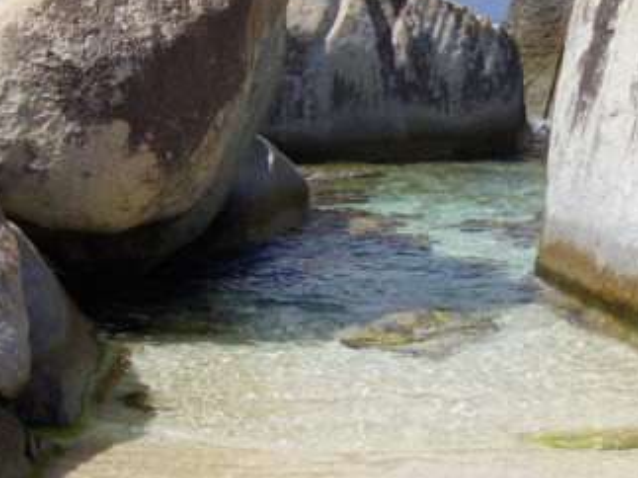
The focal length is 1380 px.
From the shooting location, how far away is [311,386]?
245 inches

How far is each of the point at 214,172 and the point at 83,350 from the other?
1.59m

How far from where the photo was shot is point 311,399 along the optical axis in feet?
19.6

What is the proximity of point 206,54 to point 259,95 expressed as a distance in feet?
4.65

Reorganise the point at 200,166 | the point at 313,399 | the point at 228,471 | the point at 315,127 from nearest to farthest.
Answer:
1. the point at 228,471
2. the point at 313,399
3. the point at 200,166
4. the point at 315,127

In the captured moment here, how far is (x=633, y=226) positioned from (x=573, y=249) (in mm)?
846

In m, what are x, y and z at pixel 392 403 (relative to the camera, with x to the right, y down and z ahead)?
(0.31, 0.71, 5.89)

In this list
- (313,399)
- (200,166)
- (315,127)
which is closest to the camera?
(313,399)

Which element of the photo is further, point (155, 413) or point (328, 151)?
point (328, 151)

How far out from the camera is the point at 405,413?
5.75 meters

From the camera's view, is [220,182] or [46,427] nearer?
[46,427]

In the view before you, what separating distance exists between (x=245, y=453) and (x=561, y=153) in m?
3.57

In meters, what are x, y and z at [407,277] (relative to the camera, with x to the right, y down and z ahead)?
(0.57, 0.25, 8.78)

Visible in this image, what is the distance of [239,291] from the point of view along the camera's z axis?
8.34m

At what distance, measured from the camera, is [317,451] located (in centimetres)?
525

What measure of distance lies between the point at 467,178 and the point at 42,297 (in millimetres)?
9269

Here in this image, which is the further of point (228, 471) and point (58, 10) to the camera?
point (58, 10)

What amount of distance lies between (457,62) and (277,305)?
929cm

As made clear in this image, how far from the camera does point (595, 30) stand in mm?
7846

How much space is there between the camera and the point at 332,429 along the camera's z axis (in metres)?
5.55

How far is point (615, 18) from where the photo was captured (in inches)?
298

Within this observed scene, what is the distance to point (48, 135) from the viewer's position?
263 inches

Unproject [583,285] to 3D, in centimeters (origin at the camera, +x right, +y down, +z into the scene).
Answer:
(148, 26, 761)
